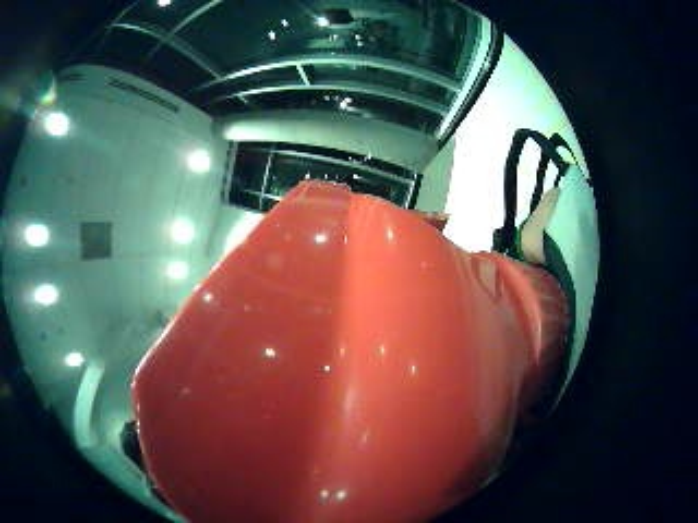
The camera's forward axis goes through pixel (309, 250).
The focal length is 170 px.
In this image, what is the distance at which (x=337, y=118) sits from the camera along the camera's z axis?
199.5 centimetres

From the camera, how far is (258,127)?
2.287 metres

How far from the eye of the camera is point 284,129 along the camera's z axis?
2.207 m

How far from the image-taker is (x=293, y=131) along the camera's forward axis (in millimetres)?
2185

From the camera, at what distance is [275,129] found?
2236 mm

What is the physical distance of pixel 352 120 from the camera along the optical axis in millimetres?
1955

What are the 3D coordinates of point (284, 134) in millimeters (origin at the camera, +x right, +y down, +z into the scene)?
(-377, -1765, 2225)

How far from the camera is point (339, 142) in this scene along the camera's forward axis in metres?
2.077

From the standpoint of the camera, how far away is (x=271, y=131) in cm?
226.1

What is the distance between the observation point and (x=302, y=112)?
2.077 metres

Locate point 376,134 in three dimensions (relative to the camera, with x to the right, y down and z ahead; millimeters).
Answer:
(909, -1591, 1921)
